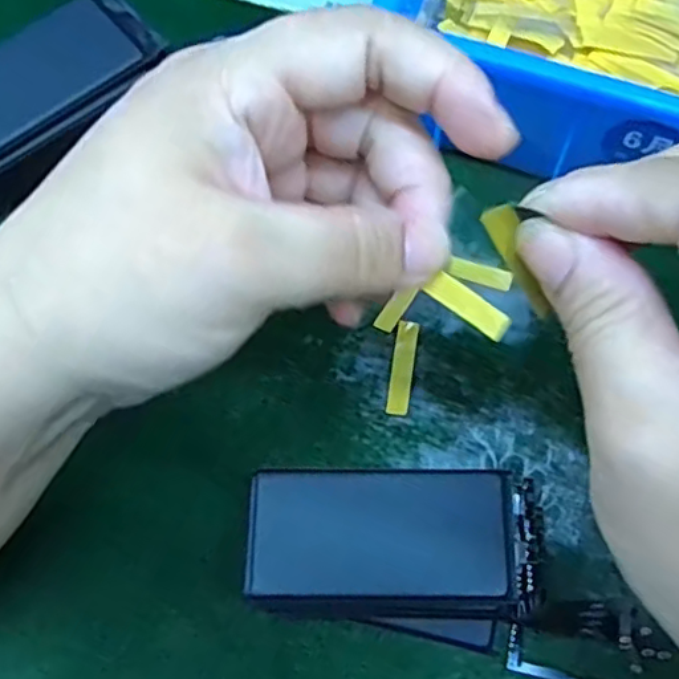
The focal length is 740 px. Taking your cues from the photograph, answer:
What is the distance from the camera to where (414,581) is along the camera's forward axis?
204 mm

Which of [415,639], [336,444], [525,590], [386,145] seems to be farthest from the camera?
[336,444]

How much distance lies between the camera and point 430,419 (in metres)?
0.25

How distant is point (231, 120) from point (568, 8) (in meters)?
0.19

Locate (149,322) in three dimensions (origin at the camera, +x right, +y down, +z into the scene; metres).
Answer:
(-0.038, -0.003, 0.151)

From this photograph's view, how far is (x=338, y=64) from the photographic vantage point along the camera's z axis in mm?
161

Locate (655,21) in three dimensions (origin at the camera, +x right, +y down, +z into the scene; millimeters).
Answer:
(120, -120, 279)

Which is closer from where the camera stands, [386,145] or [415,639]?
[386,145]

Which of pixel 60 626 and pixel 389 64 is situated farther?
pixel 60 626

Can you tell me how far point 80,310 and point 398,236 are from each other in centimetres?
6.9

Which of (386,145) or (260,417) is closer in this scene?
(386,145)

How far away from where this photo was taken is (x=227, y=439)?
0.26 meters

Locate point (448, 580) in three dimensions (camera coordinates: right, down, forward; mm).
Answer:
(31, 69, 203)

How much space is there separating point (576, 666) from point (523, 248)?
14.3 centimetres

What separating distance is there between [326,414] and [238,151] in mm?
119

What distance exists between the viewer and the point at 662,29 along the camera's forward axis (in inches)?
10.94

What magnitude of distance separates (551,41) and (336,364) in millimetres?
147

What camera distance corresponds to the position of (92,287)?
14.9 centimetres

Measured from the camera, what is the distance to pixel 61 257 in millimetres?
149

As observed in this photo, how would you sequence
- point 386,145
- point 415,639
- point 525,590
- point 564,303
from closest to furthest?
point 564,303, point 386,145, point 525,590, point 415,639

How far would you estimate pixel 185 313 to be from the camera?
0.15 metres

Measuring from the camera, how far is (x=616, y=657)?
0.727 ft

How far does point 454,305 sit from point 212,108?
0.07 metres
